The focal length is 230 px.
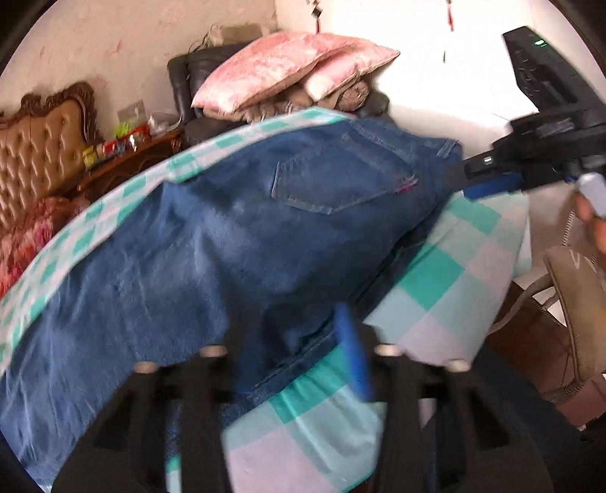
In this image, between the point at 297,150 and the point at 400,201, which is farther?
the point at 297,150

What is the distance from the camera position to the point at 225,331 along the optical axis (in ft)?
0.420

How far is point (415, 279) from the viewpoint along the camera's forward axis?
0.148m

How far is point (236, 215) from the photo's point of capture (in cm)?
20.1

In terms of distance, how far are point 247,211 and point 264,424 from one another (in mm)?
168

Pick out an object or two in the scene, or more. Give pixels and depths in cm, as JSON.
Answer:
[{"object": "checked sheet", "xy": [446, 273], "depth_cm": 14.6}]

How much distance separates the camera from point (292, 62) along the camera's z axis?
0.608 meters

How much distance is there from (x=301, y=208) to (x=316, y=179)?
4.1 centimetres

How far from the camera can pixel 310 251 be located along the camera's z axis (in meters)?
0.165

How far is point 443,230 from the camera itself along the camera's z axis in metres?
0.175

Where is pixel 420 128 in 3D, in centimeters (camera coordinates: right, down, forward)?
(53.5, -55.1, 86.4)

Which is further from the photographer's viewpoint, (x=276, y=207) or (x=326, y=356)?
(x=276, y=207)

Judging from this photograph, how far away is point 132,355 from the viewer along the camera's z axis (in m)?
0.118

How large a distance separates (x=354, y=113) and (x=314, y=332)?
0.977 meters

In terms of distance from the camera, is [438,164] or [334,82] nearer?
[438,164]

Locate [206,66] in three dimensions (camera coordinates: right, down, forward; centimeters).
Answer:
(-47.8, -90.8, 81.9)

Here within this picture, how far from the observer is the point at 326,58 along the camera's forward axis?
674 mm

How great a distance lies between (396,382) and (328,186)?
7.07 inches
